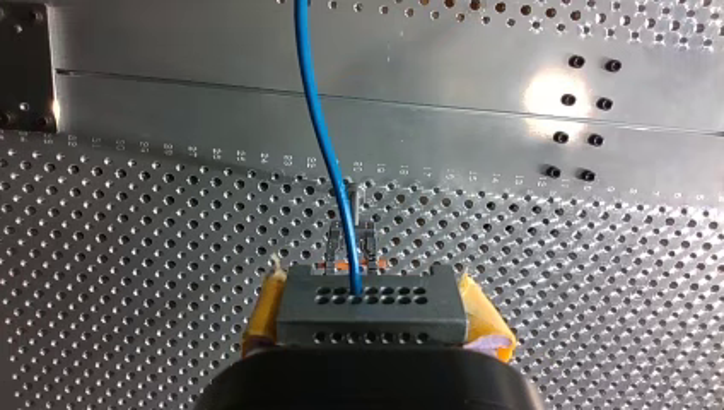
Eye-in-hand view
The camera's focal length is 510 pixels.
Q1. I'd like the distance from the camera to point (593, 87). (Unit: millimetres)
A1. Depth: 421mm.

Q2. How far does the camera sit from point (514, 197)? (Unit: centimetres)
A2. Depth: 44.9cm.

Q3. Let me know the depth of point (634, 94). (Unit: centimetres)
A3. It's 42.3cm away.

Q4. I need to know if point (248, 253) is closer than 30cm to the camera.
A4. no

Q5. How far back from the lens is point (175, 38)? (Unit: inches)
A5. About 16.0in from the camera.

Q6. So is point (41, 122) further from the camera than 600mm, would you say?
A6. no

